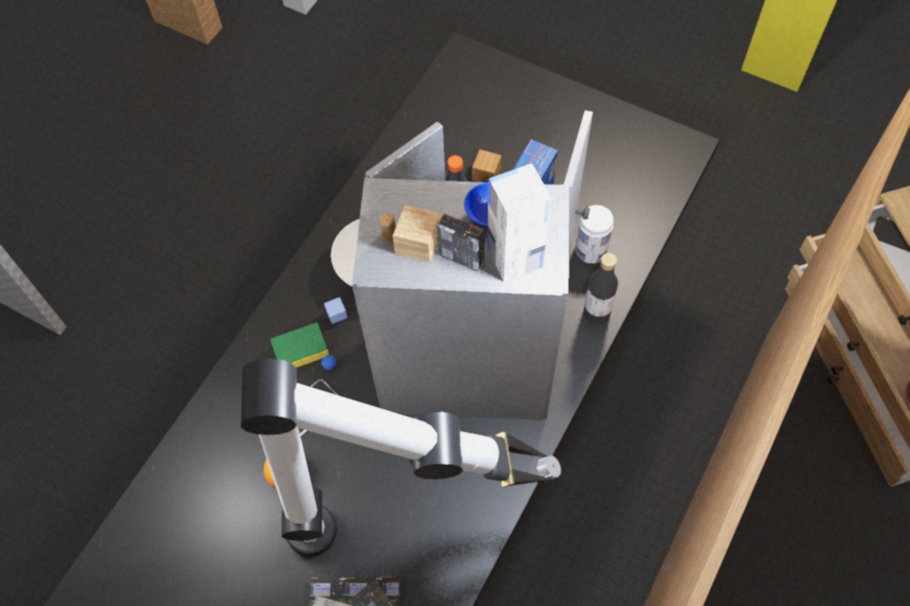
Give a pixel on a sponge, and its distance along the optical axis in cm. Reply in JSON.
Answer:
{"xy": [300, 346], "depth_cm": 217.0}

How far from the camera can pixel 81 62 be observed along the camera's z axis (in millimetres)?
3587

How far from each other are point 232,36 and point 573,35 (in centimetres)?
121.3

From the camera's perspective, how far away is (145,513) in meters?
2.044

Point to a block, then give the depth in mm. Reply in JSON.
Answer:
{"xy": [485, 167], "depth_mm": 2353}

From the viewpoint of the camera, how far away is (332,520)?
6.545ft

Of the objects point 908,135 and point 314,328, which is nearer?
point 314,328

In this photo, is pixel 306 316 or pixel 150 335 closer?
pixel 306 316

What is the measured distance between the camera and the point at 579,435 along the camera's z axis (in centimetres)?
291.1

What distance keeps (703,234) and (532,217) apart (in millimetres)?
1846

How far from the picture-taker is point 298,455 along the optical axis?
1573mm

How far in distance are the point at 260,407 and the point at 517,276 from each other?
49.3 centimetres

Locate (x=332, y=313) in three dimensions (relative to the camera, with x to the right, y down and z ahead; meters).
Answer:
(-0.266, 0.024, 2.204)

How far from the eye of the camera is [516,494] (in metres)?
2.047

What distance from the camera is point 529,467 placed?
6.801 ft

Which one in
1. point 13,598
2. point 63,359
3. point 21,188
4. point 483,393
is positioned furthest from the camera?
point 21,188

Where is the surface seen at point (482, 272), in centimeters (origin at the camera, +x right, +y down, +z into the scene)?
(4.5, -5.0, 164.8)

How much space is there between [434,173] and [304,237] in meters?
1.419

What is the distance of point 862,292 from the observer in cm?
281.0
